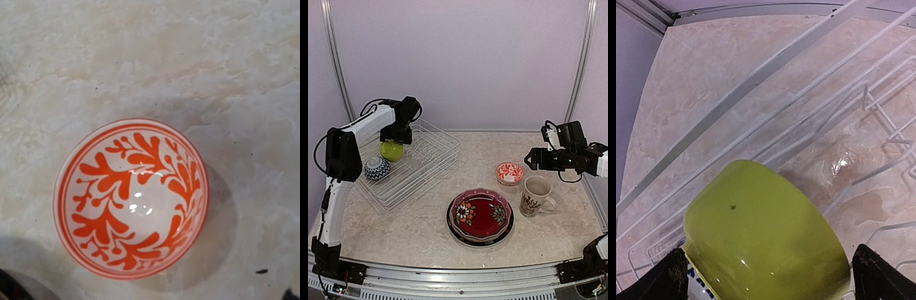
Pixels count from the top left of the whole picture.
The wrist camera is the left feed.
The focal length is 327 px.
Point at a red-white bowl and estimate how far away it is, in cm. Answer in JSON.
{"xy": [132, 197], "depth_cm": 26.8}
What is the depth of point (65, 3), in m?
0.40
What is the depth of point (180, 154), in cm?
23.9
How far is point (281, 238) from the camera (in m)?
0.24
